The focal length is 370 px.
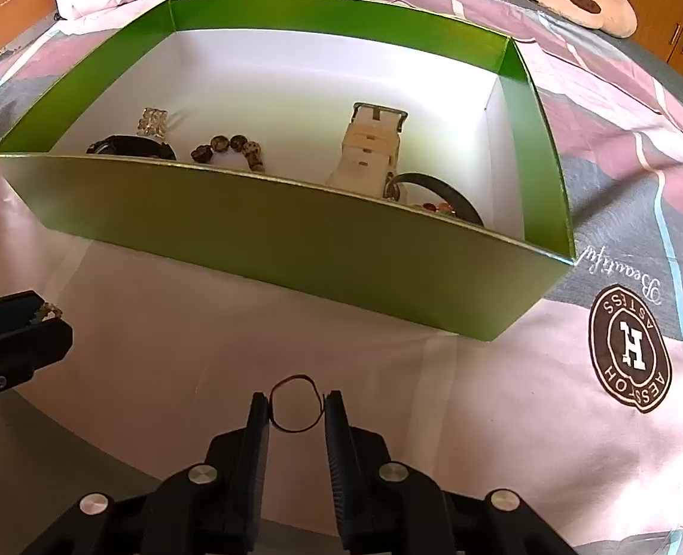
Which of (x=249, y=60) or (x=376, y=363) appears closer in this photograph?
(x=376, y=363)

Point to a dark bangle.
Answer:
(437, 191)

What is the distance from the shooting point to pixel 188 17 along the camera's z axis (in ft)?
0.775

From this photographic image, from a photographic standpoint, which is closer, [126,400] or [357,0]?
[126,400]

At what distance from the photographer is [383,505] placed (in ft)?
0.224

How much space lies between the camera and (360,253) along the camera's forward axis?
0.437ft

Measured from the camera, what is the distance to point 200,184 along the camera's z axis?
118 millimetres

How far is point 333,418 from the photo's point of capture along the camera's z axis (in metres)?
0.099

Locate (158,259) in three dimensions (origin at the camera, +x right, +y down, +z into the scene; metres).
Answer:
(-0.095, -0.011, 0.176)

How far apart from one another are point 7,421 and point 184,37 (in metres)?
0.322

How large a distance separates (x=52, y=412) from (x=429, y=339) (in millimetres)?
188

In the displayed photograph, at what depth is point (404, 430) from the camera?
0.145m

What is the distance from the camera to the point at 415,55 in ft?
0.789

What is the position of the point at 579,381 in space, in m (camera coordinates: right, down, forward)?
(0.129, 0.051, 0.161)

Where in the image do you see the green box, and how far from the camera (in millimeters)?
[281, 232], 134 millimeters

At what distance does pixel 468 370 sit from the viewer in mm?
160

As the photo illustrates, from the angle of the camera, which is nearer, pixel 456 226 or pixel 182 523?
pixel 182 523

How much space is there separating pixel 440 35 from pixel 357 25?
2.39 inches

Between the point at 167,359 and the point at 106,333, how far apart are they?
38 millimetres
